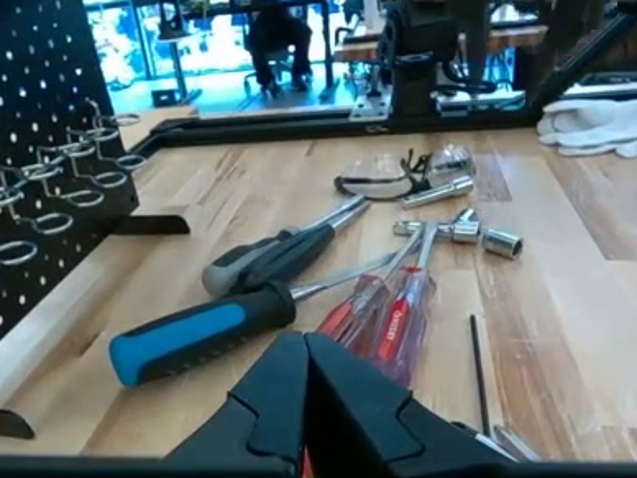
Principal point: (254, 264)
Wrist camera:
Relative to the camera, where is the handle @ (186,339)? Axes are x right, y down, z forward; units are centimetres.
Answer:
[-4.2, 4.6, 33.0]
